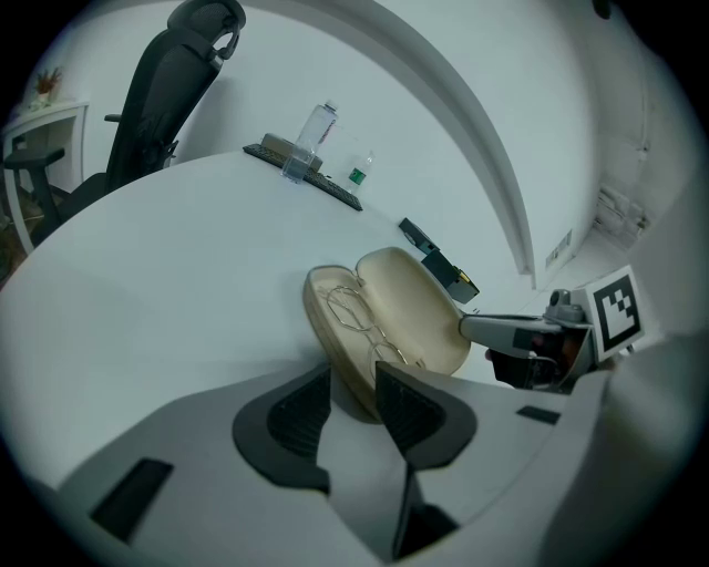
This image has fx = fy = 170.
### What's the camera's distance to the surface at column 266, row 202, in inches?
9.7 inches

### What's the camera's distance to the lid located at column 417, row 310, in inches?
7.2 inches

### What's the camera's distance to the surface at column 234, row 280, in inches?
4.9 inches

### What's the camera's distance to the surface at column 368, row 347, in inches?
5.9 inches

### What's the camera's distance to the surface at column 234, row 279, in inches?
5.0 inches

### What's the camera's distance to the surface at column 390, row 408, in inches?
3.5 inches

